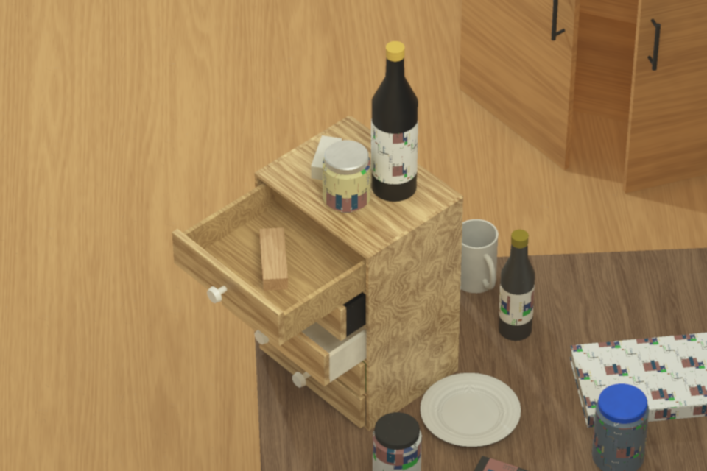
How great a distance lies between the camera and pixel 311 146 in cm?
473.9

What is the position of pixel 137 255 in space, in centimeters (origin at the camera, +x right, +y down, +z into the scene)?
(-47.4, 4.3, 613.9)

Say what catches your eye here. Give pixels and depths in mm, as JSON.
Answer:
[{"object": "block", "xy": [273, 259], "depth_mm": 4616}, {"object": "bottle", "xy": [394, 131], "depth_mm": 4532}]

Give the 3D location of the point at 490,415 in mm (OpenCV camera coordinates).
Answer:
(236, 311, 4846)

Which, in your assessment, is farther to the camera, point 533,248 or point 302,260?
point 533,248

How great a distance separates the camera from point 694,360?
490.2 cm

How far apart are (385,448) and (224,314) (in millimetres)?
1423

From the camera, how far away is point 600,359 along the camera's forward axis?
4.906 meters

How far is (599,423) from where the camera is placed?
4.687 metres

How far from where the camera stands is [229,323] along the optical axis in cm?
598.5

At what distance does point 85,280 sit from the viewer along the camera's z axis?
6.082 m

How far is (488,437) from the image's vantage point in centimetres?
479.8

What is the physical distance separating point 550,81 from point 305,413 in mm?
1590

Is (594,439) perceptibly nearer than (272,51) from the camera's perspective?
Yes

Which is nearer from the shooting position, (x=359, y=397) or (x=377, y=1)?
(x=359, y=397)

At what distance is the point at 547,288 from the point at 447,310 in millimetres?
339

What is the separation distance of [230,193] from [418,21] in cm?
74.4

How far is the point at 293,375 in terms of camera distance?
485.1 centimetres
